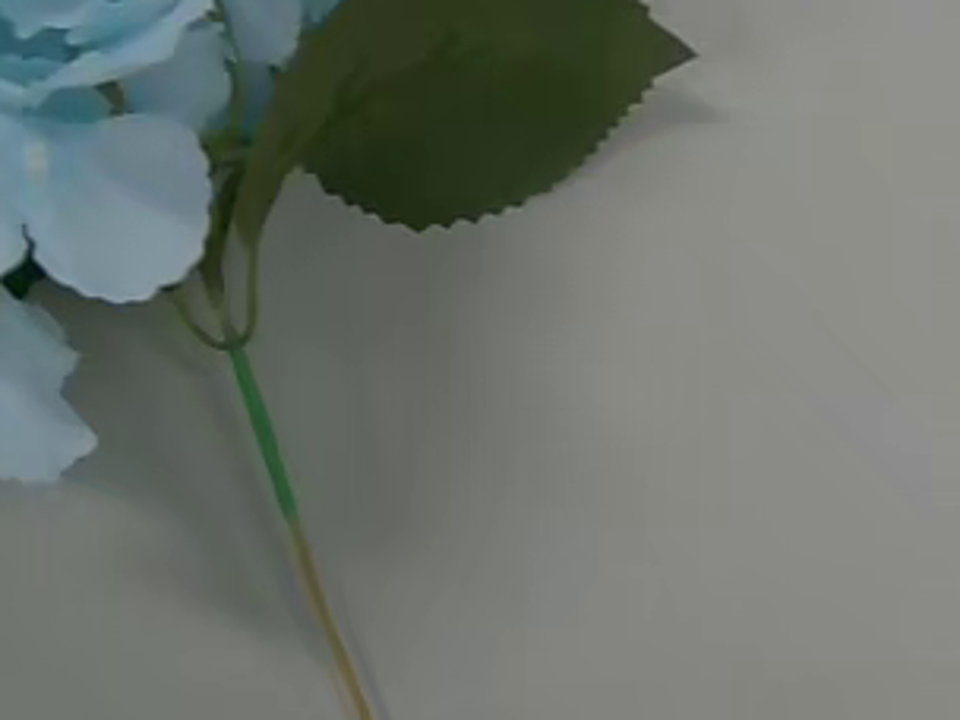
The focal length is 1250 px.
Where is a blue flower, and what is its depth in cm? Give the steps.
Pixel: (1, 390)
Edge pixels: (7, 298), (7, 478)
Span in pixels = 478 - 298 = 180 px
True span ≈ 3.6 cm
Depth = focal length * true span / span in pixels = 1250 * 3.6 / 180 = 25.0 cm
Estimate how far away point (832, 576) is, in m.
0.29
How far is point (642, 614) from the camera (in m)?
0.30
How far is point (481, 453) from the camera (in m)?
0.31
